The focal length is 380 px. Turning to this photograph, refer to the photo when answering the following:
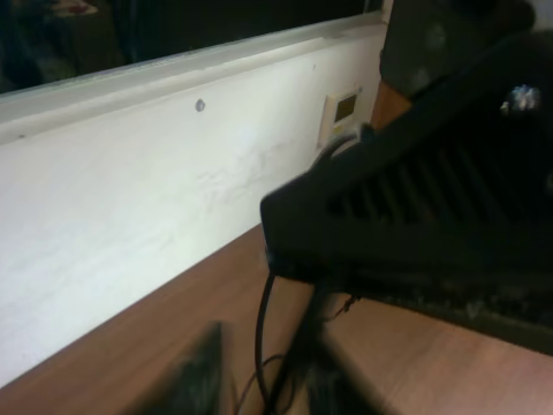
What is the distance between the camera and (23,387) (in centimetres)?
54.1

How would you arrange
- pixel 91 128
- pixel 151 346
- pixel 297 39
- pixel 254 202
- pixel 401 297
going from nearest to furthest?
1. pixel 401 297
2. pixel 91 128
3. pixel 151 346
4. pixel 297 39
5. pixel 254 202

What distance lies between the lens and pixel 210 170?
0.65 meters

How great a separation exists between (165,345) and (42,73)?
436 mm

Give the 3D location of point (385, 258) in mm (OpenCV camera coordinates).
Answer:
(22, 10, 76)

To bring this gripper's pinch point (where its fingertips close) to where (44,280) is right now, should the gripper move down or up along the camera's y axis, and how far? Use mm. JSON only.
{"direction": "down", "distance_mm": 66}

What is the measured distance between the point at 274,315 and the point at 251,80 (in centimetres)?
41.2

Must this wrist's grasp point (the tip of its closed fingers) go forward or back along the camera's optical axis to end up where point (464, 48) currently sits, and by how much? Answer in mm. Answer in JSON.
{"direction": "forward", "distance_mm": 31}

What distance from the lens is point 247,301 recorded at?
2.281 feet

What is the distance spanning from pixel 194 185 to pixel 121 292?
8.64 inches

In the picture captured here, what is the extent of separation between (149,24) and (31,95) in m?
0.18

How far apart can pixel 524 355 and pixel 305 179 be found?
2.483 ft

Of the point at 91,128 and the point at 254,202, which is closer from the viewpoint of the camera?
the point at 91,128

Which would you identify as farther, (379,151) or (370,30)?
(370,30)

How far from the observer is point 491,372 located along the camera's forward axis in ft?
2.05

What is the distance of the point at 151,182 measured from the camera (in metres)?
0.56

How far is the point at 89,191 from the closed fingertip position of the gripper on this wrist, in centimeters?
47.0

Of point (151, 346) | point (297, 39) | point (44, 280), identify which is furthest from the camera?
point (297, 39)

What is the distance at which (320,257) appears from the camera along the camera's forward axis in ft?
0.27

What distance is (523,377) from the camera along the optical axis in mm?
623

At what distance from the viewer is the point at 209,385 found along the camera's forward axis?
65 millimetres

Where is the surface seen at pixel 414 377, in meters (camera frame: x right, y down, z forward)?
(0.224, 0.276, 0.607)

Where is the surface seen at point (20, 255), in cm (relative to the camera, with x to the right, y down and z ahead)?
(-32.1, 6.0, 46.1)

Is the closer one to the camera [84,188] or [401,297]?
[401,297]

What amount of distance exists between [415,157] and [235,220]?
70.8cm

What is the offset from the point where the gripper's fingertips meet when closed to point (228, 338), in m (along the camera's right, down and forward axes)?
(-0.079, 0.188, 0.538)

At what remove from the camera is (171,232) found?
2.129ft
